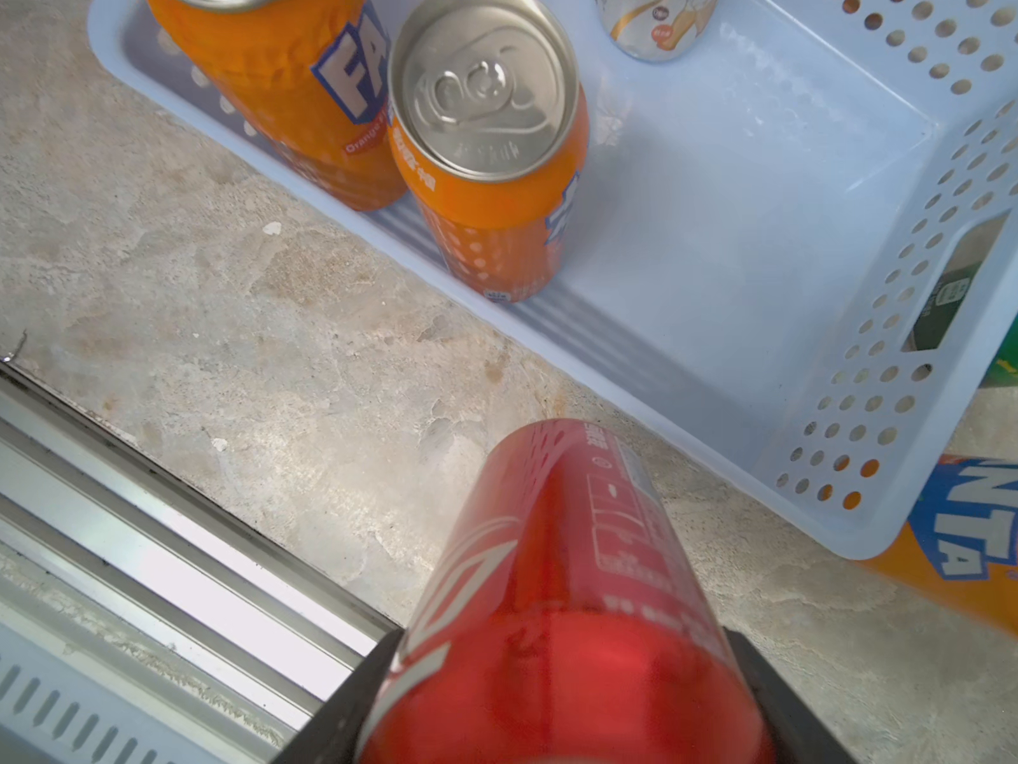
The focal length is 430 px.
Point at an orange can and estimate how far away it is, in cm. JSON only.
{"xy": [483, 72], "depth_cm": 12.7}
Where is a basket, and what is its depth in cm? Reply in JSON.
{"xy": [856, 144], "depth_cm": 25.2}
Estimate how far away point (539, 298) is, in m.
0.240
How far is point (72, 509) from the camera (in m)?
0.224
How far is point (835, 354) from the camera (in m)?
0.238
